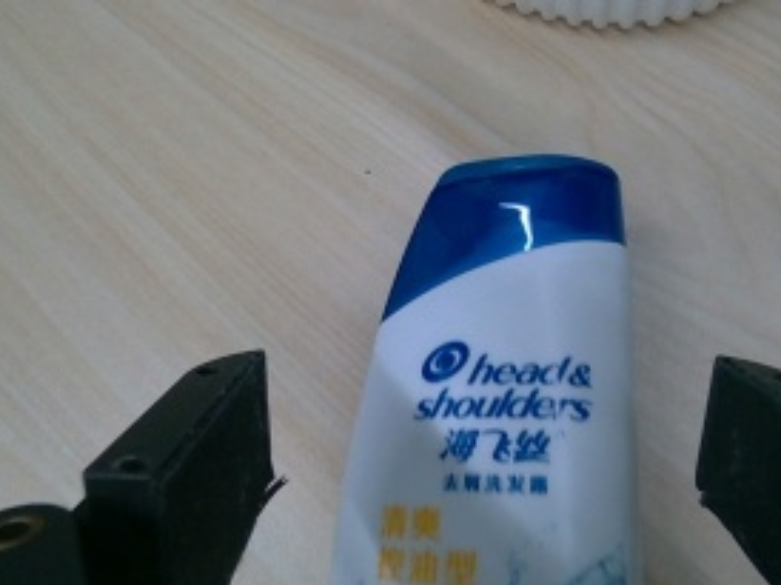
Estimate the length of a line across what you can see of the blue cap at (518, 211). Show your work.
Actual span ≈ 4.7 cm
Opposite edges: (408, 246), (618, 180)
Apparent span = √((618 - 408)² + (246 - 180)²) = 220 px
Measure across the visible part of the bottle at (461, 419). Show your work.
Actual span ≈ 5.2 cm
Opposite edges: (357, 419), (631, 419)
Apparent span = 631 - 357 = 274 px
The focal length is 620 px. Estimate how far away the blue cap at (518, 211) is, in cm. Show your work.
Depth = focal length × actual span / apparent span = 620 × 4.7 / 220 = 13.2 cm
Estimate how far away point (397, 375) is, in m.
0.123
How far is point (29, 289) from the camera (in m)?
0.181
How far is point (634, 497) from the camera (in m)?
0.113
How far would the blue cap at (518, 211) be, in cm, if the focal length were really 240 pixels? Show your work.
Depth = focal length × actual span / apparent span = 240 × 4.7 / 220 = 5.1 cm
